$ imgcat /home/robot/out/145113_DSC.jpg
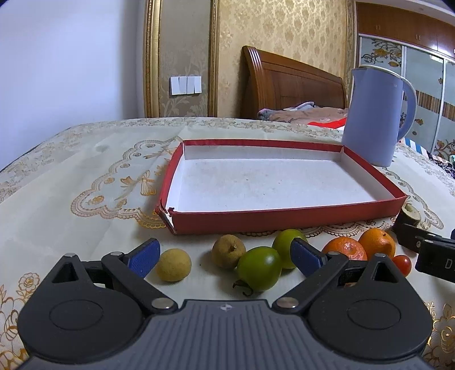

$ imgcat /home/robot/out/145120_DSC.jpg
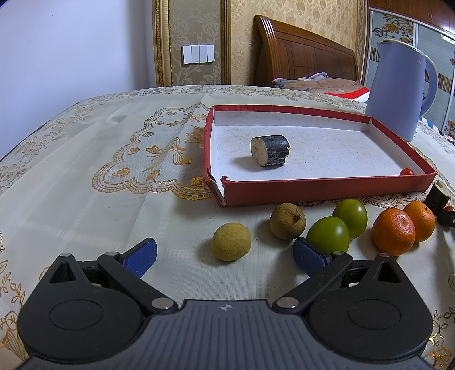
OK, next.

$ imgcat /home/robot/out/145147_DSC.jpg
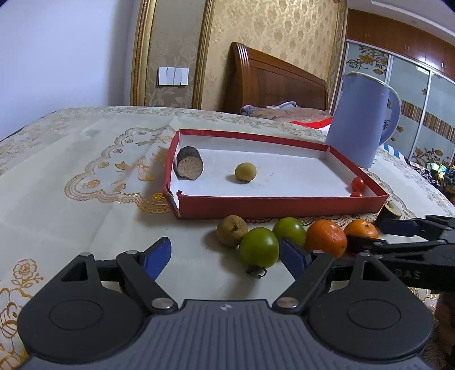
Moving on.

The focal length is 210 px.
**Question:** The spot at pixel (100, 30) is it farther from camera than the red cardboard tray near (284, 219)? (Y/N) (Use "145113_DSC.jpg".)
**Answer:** Y.

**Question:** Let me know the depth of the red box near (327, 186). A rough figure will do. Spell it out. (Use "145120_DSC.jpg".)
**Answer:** Eighteen centimetres.

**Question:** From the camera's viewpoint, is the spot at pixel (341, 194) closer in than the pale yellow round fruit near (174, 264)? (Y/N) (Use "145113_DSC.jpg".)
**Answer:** N.

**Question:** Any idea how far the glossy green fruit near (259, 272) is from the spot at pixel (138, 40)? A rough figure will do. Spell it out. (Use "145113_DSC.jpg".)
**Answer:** One hundred one centimetres.

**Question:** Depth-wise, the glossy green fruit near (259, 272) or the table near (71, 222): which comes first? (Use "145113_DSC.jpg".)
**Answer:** The glossy green fruit.

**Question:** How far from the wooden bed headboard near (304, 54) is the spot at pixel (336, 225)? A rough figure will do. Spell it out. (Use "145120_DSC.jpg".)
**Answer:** One hundred fifty-six centimetres.

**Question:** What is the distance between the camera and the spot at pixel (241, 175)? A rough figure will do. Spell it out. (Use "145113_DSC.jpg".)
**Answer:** Thirty-two centimetres.

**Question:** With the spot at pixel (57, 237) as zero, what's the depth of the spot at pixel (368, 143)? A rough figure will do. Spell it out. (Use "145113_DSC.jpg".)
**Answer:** Twenty-two centimetres.

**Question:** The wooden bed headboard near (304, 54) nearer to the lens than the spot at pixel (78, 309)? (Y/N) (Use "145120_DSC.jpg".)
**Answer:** N.

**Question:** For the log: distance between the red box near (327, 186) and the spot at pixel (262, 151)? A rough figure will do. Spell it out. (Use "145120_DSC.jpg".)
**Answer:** Eight centimetres.

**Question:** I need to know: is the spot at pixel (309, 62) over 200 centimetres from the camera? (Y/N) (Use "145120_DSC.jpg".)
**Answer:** N.

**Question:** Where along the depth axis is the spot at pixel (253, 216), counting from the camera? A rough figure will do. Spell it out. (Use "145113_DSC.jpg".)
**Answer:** Nineteen centimetres.

